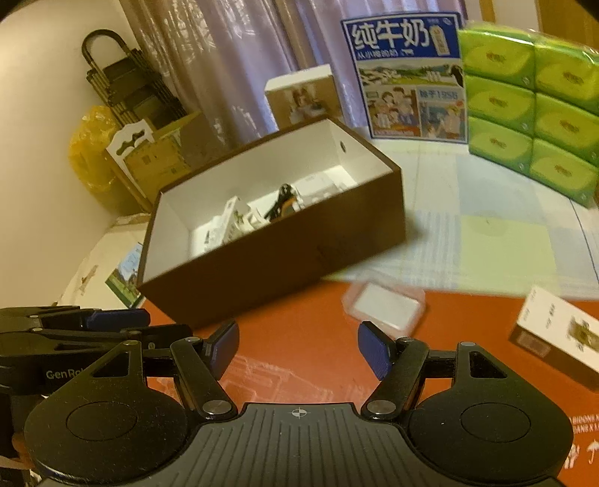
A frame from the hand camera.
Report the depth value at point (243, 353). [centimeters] Around 33.1 cm
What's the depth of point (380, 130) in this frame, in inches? Around 21.5 in
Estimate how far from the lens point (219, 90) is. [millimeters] Around 1476 mm
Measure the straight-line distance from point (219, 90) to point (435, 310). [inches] Around 69.1 in
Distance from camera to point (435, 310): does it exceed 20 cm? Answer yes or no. Yes
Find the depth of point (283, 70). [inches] Around 50.7 in
